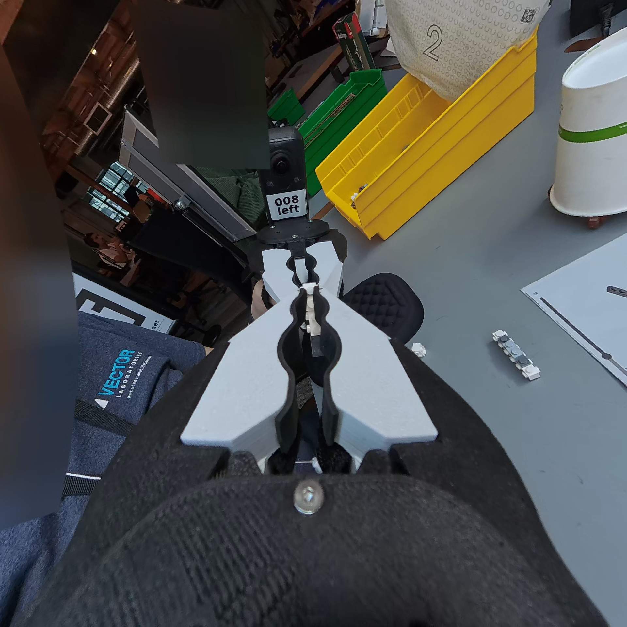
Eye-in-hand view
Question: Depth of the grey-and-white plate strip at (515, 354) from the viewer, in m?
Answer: ~0.227 metres

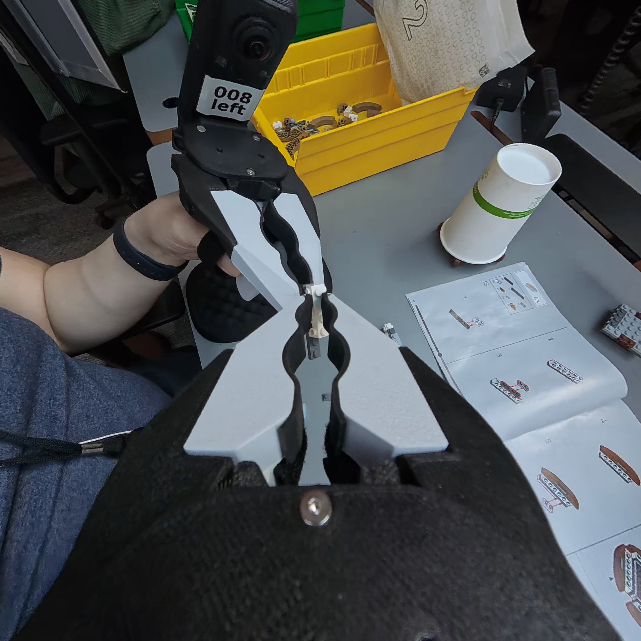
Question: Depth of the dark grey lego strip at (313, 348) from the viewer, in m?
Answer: ~0.169 metres

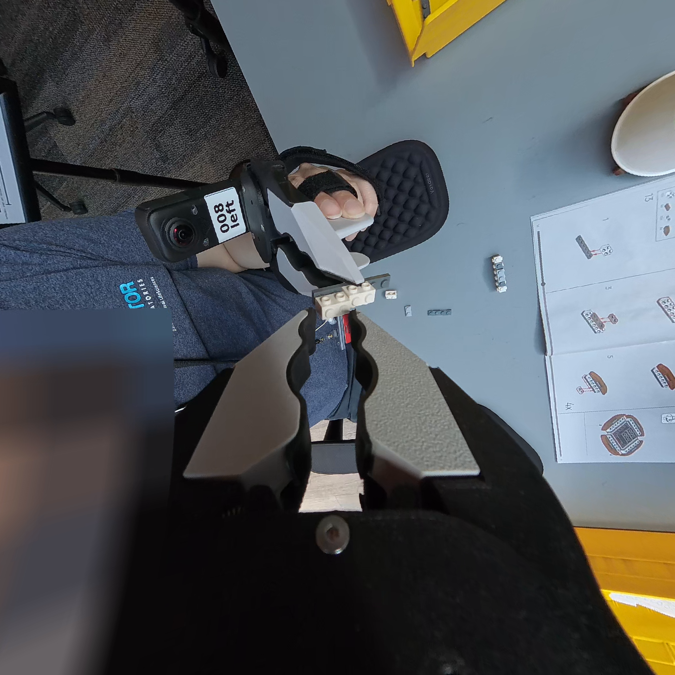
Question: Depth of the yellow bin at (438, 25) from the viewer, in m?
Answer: ~0.256 metres

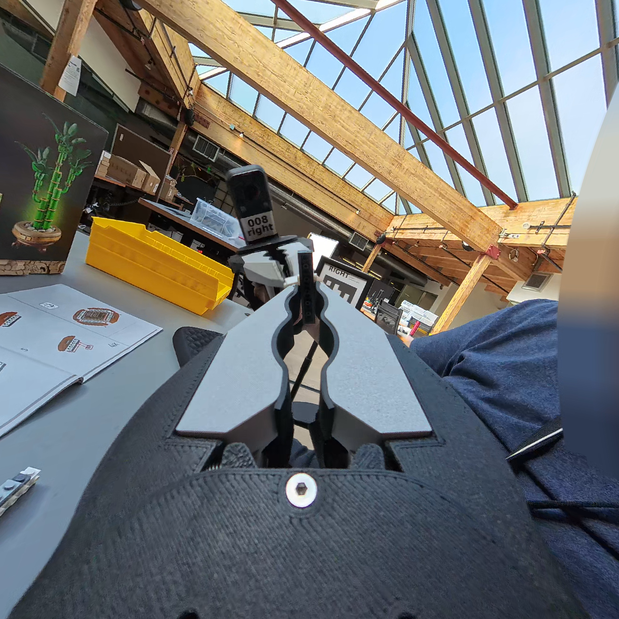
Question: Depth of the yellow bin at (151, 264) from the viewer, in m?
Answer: ~0.573 metres

